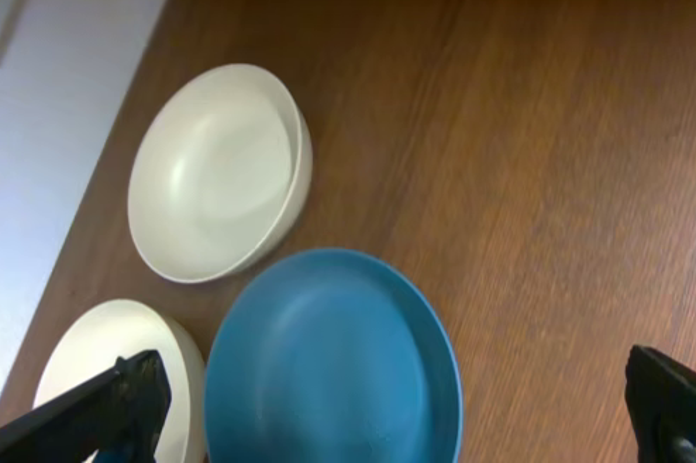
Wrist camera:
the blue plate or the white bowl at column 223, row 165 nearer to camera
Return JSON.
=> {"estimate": "blue plate"}
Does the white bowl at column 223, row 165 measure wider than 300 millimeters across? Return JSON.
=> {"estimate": false}
